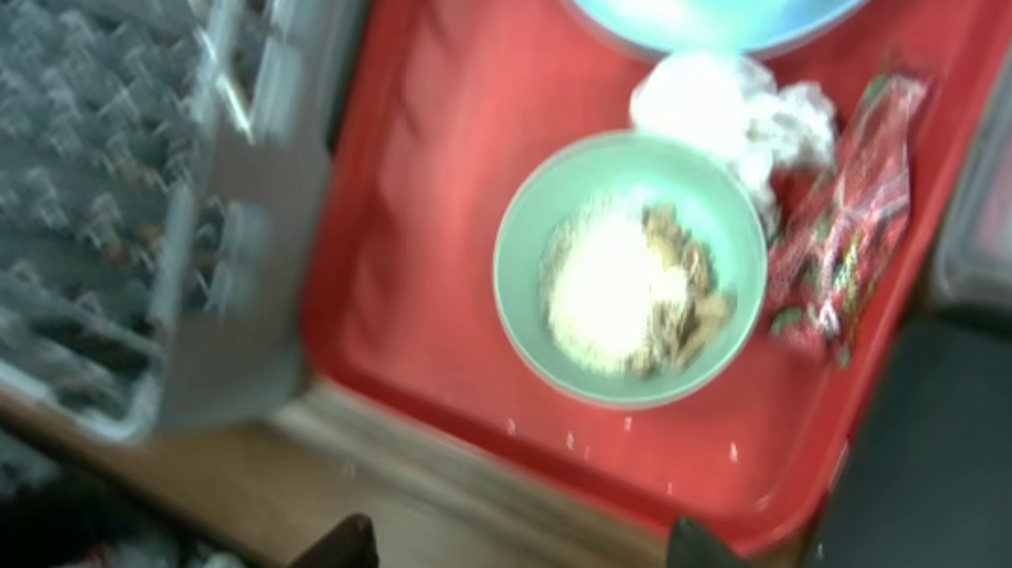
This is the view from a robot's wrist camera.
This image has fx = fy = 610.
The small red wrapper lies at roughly 10.9in from the camera.
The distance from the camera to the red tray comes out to 13.1in.
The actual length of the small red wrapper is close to 5.1in.
